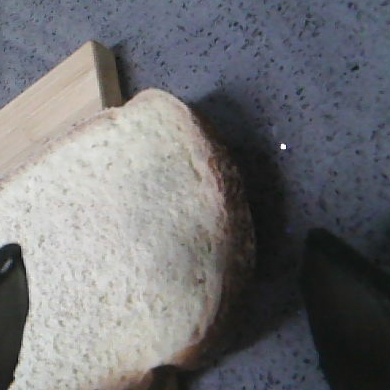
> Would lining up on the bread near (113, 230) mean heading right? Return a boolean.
False
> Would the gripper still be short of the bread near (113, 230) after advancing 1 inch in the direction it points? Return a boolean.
True
